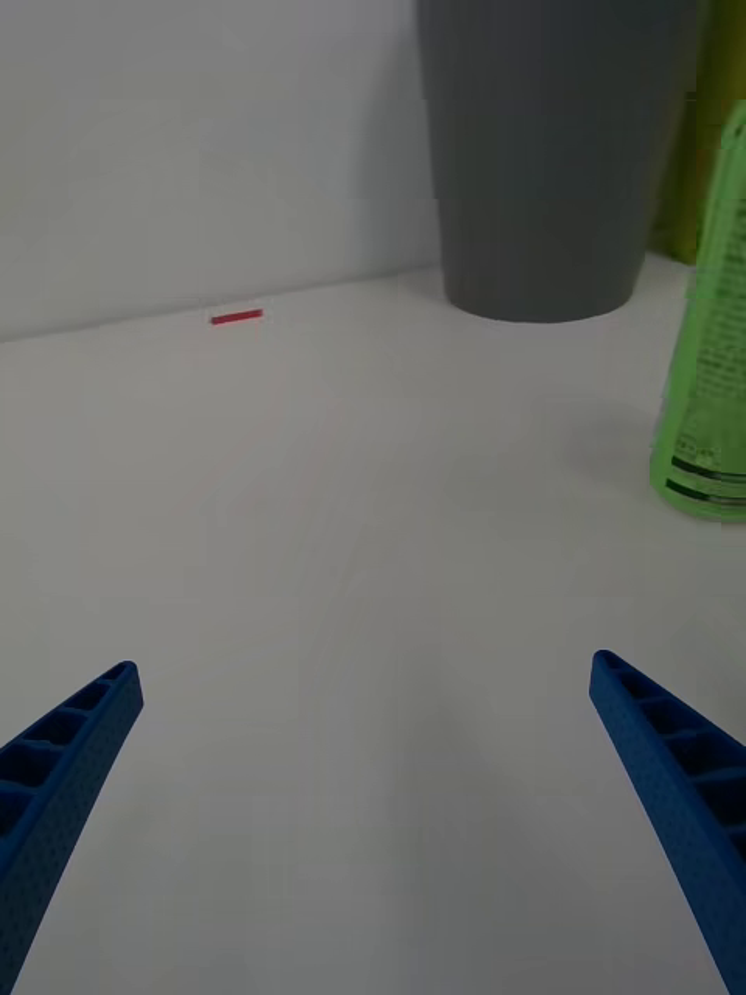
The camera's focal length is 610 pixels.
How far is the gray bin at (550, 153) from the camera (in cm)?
42.3
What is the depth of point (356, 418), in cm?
38.7
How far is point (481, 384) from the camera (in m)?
0.40
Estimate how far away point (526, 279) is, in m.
0.45
